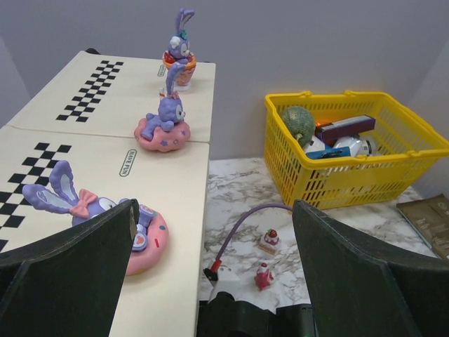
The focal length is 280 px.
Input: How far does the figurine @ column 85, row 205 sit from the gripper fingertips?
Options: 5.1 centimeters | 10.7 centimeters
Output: 10.7 centimeters
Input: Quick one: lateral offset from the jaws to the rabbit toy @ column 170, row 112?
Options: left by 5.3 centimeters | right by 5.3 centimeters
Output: left by 5.3 centimeters
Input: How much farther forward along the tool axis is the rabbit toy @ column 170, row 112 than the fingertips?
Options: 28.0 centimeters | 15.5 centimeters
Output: 15.5 centimeters
